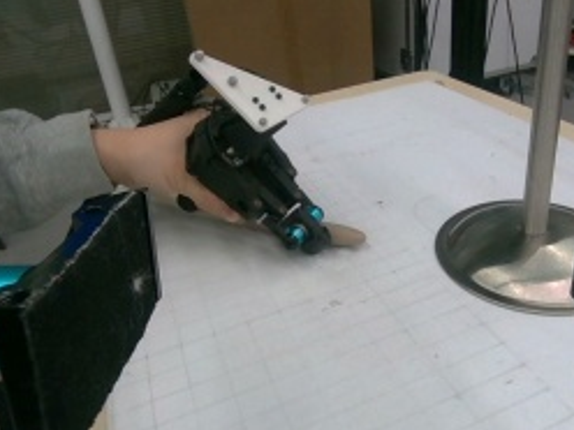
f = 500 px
Input: Tell me the distance between the surface at [45, 24] and the surface at [561, 354]. Answer in m. Return JSON.
Output: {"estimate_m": 3.07}
Input: From the camera, how far is the surface at [3, 306]? Answer in m. Return JSON.
Output: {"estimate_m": 0.06}
Input: What distance separates the surface at [561, 354] from the camera? Answer in m. Return JSON.
Output: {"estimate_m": 0.30}
Input: Pick the farther one: the surface at [339, 230] or the surface at [42, 8]. Return JSON.
Output: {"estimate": "surface at [42, 8]"}
Input: Calculate the distance from the surface at [42, 8] to the surface at [3, 306]. Answer in m. Return JSON.
Output: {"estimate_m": 3.15}
Input: Work out whether the surface at [433, 35] or the surface at [146, 28] is the more distant one. Return JSON.
Output: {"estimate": "surface at [146, 28]"}
Input: If you measured straight from the surface at [339, 230] to the surface at [433, 35] with a ruler, what would you get? Answer in m. Return JSON.
Output: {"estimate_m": 1.67}
